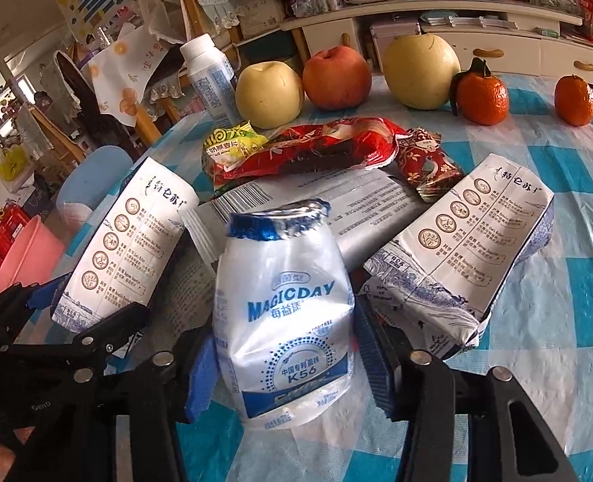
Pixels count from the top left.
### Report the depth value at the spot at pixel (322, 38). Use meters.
Estimated at 1.054 meters.

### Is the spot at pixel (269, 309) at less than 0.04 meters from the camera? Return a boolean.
False

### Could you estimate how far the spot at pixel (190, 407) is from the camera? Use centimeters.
I'd estimate 6.5 centimeters.

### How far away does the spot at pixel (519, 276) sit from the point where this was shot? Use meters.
I'd say 0.123 meters.

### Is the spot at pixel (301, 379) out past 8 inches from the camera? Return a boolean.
False

